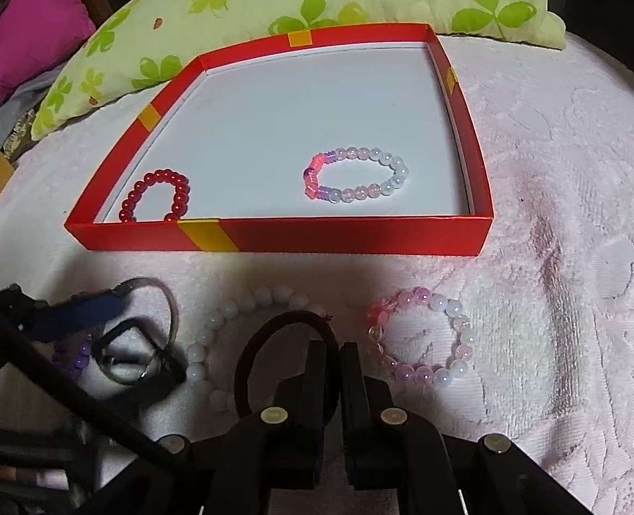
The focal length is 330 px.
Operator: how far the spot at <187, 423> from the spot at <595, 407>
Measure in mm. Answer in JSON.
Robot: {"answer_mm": 189}
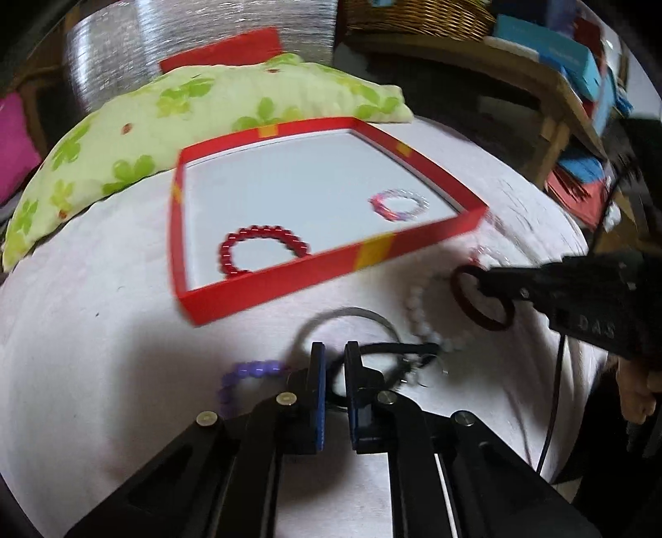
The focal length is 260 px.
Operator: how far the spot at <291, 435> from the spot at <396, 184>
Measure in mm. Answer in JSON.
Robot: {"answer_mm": 259}
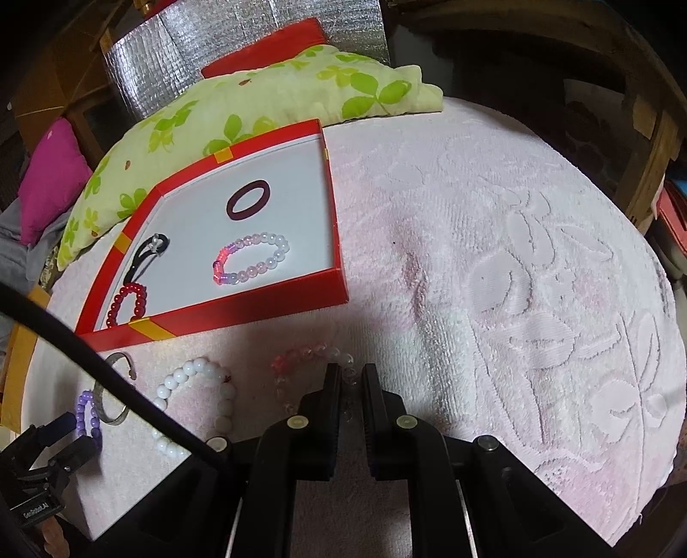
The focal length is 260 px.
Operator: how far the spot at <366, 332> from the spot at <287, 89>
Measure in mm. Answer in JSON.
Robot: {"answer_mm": 370}
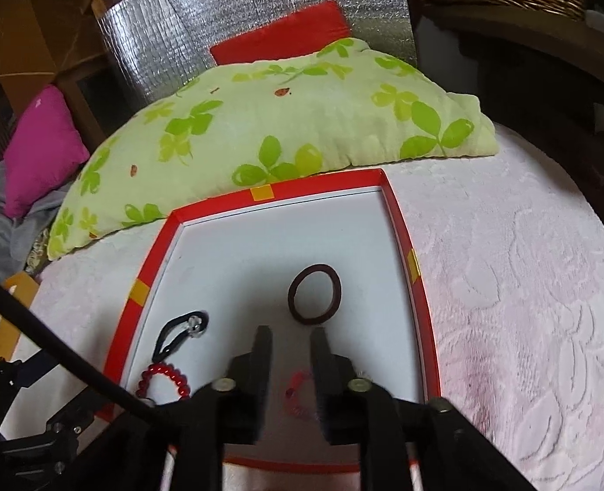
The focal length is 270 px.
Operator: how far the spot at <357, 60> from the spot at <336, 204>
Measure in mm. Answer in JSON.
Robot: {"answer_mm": 315}
